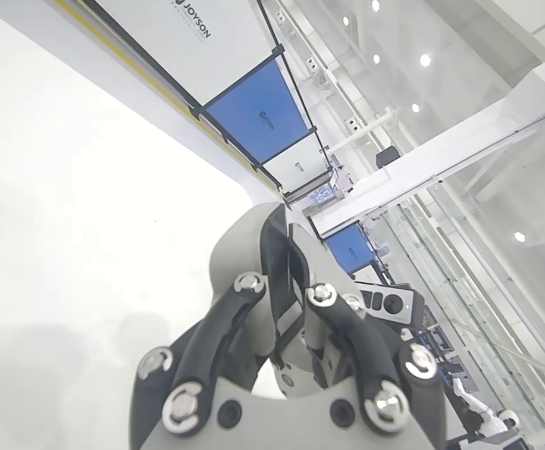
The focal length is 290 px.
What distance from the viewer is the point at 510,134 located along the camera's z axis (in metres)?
2.50

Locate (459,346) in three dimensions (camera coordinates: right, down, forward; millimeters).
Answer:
(3520, 2281, 4916)

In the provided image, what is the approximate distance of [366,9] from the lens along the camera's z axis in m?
4.23

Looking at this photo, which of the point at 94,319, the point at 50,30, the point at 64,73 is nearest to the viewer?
the point at 94,319

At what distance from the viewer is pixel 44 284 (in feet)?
0.66

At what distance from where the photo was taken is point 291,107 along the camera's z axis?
2.77 metres

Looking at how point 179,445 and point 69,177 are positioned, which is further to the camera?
point 69,177

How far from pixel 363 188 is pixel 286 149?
114.5cm

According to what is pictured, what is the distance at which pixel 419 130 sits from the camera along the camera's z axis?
4641mm

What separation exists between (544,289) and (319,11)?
245.26 inches

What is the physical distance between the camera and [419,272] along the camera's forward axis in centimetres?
527.0

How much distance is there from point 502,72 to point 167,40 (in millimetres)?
3513

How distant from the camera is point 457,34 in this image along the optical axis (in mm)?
3092

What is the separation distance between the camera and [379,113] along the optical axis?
17.050ft

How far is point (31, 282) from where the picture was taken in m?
0.20

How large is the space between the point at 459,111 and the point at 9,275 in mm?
4702

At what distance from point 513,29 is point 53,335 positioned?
12.654 ft

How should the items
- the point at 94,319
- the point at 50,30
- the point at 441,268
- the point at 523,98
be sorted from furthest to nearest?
the point at 441,268
the point at 523,98
the point at 50,30
the point at 94,319

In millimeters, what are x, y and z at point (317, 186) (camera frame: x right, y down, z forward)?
(727, -620, 4291)

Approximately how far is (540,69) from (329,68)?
3954 mm

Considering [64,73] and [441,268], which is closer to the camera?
[64,73]

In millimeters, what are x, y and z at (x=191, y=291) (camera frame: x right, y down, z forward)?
(-101, 84, 346)
